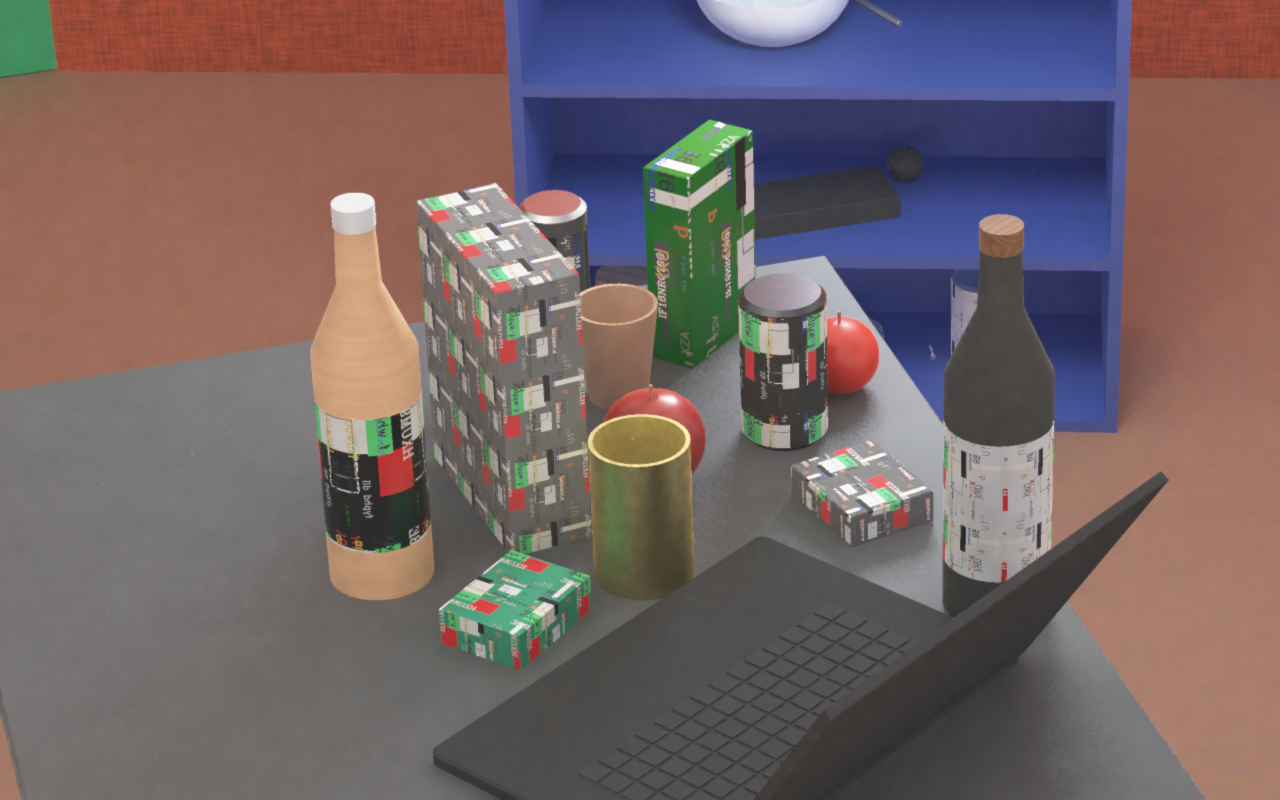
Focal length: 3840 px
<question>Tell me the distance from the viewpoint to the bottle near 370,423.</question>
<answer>8.8 ft</answer>
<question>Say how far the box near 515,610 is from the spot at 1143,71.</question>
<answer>8.9 ft</answer>
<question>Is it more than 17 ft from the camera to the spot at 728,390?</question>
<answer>no</answer>
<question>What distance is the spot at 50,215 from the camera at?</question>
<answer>16.3 ft</answer>
